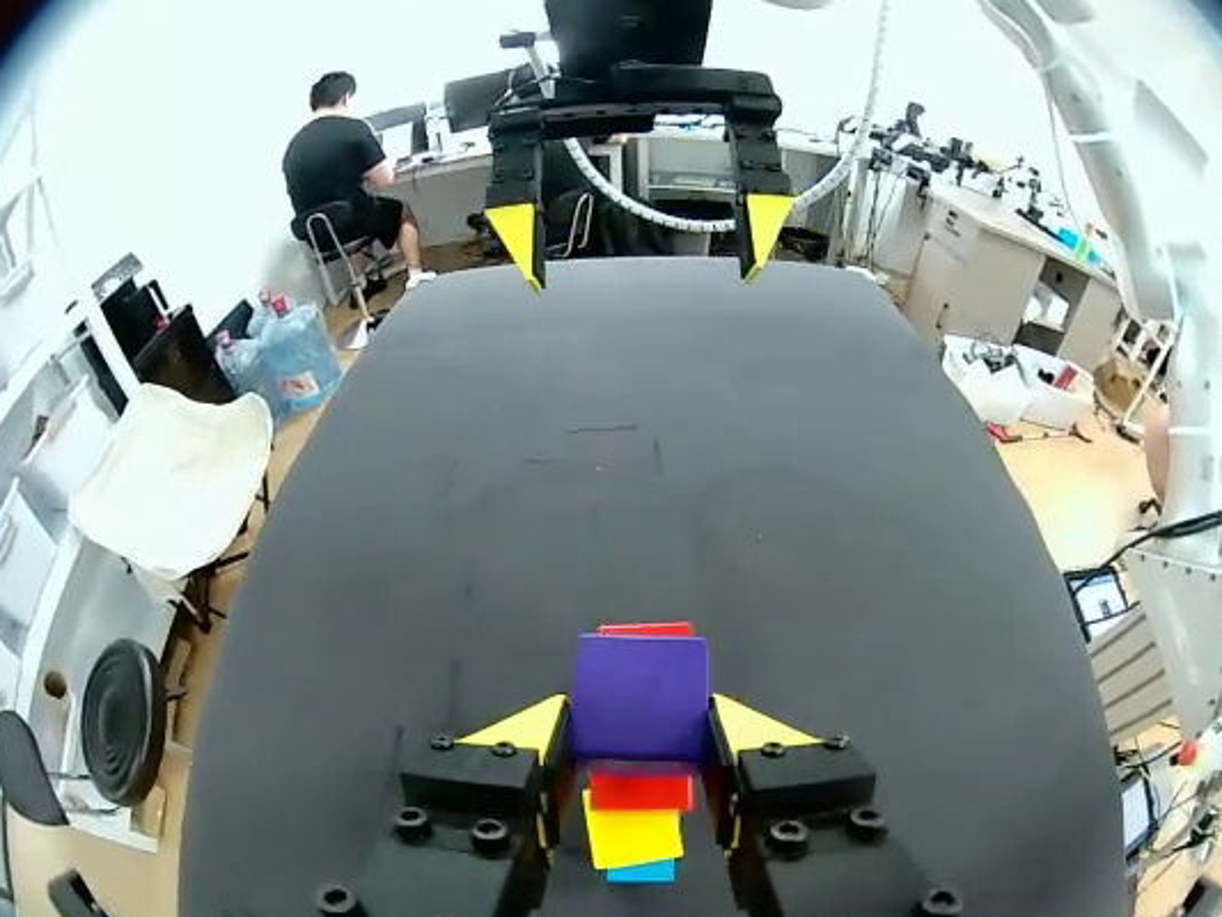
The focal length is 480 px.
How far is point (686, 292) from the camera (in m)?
0.540
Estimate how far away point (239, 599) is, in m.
0.288
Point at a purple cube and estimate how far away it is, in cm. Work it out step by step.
Pixel: (643, 693)
Edges: (572, 697), (710, 700)
Size in pixels = √((710 − 572)² + (700 − 697)²) = 138 px
True size ≈ 3.0 cm
Distance from the camera = focal length × true size / size in pixels = 480 × 3.0 / 138 = 10.4 cm
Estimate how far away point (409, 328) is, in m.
0.515
